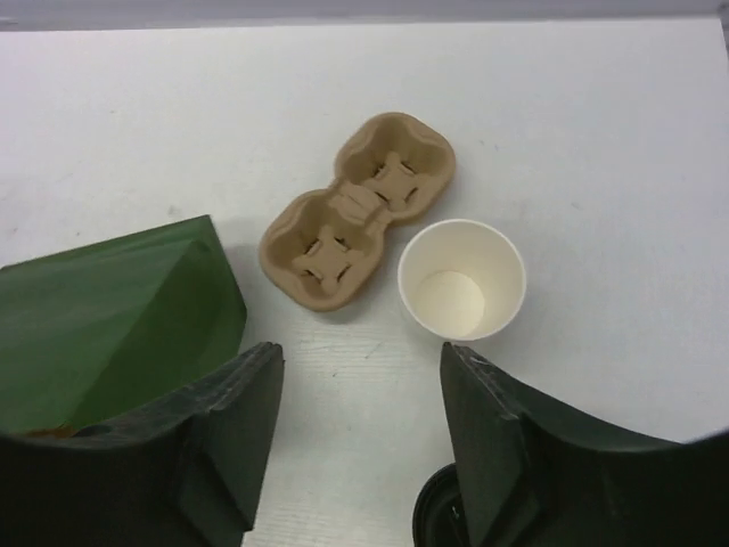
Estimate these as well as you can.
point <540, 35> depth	52.9 cm
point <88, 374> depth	23.8 cm
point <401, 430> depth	42.0 cm
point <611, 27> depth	52.4 cm
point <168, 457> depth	6.2 cm
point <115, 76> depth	56.7 cm
